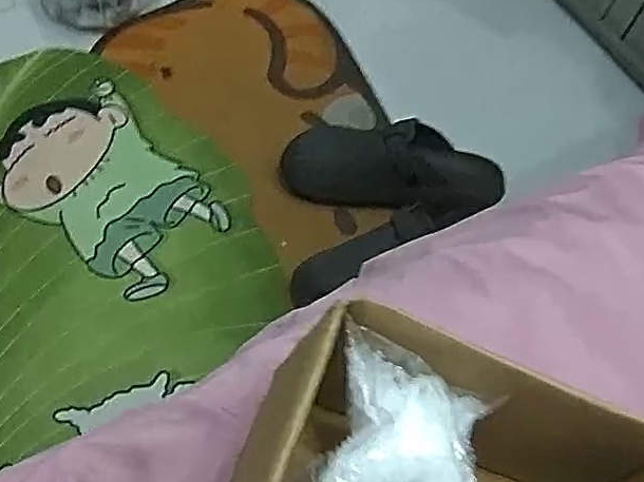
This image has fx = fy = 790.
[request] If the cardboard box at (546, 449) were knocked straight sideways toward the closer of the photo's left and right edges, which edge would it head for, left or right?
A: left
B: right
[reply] B
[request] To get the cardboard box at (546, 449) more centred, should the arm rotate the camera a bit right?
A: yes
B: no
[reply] A
